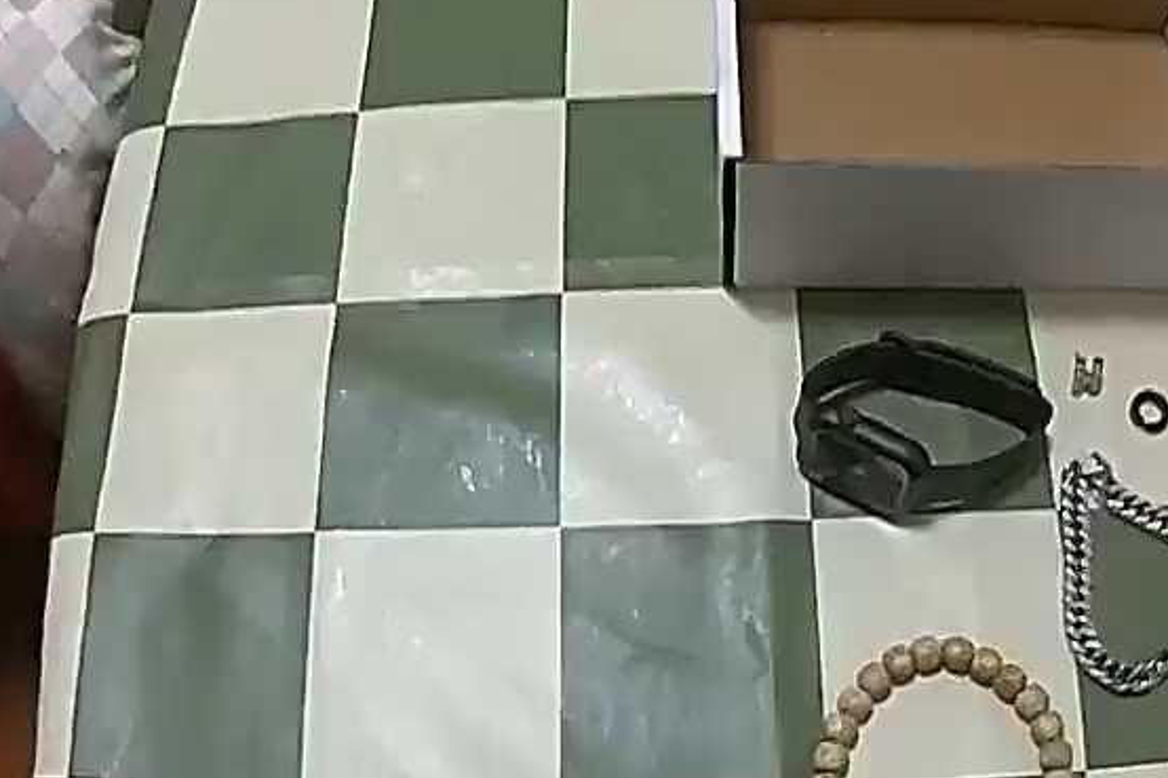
Question: Should the black watch go down or up in the frame in order to reach the cardboard box at 991,87?
Answer: up

Question: Check this for me: is the black watch narrower than 5 inches?
Answer: yes

